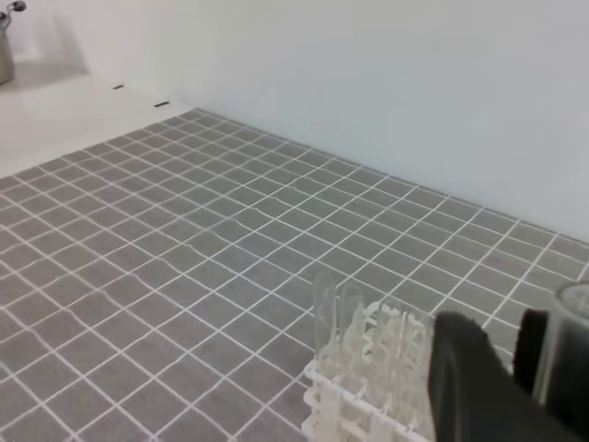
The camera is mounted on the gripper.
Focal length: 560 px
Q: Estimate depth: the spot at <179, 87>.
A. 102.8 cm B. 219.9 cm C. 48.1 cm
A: A. 102.8 cm
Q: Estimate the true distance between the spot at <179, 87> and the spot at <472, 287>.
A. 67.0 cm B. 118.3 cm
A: A. 67.0 cm
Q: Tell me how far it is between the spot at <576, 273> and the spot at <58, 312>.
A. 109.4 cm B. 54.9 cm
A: B. 54.9 cm
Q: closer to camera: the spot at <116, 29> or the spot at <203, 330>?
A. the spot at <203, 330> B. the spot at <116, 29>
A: A. the spot at <203, 330>
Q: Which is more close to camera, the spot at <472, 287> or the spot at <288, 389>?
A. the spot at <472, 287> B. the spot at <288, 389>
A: B. the spot at <288, 389>
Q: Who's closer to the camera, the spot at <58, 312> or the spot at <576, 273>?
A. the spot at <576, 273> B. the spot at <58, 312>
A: B. the spot at <58, 312>
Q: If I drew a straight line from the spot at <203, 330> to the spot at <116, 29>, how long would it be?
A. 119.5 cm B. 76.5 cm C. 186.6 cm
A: B. 76.5 cm
